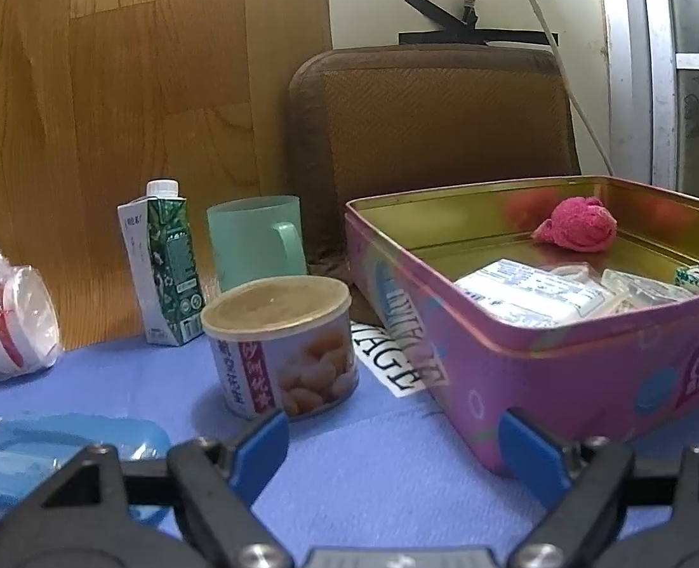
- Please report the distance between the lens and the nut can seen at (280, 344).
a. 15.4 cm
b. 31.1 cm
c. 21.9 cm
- c. 21.9 cm
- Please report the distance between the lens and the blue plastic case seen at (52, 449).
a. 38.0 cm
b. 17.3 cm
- b. 17.3 cm
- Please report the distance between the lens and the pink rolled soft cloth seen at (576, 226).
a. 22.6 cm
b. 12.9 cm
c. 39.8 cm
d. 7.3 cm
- c. 39.8 cm
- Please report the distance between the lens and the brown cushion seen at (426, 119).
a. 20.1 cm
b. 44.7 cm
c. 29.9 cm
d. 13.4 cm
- b. 44.7 cm
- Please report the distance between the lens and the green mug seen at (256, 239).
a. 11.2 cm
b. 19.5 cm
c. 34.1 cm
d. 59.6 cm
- c. 34.1 cm
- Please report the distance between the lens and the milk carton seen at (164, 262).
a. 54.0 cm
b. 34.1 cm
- b. 34.1 cm
